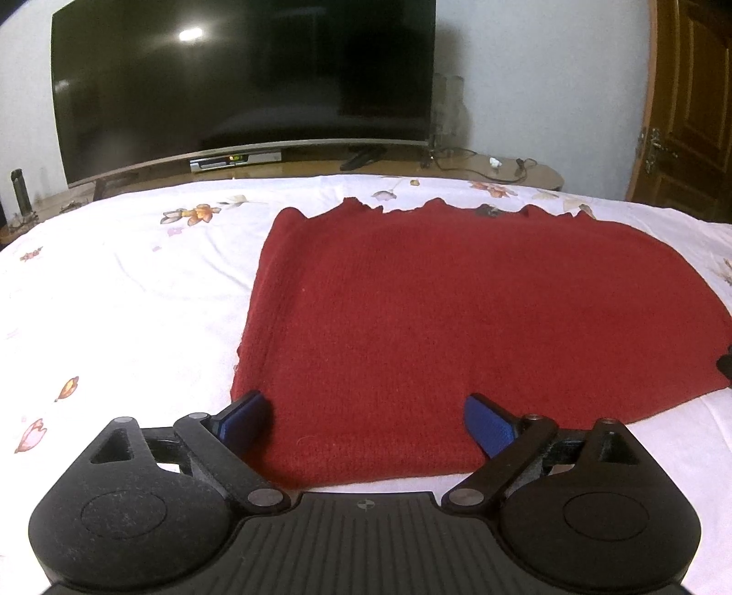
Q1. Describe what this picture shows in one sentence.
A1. A black two-fingered gripper with blue pads is over a red piece of cloth laid on a white floral sheet, with a large dark TV behind it.

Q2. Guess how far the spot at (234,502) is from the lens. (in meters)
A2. Depth: 0.061 m.

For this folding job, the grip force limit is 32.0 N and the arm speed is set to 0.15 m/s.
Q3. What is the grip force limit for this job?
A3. The grip force limit is 32.0 N.

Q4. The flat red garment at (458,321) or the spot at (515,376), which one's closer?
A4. The spot at (515,376) is closest.

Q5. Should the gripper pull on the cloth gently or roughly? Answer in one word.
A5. Gently

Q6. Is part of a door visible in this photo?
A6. Yes, on the right.

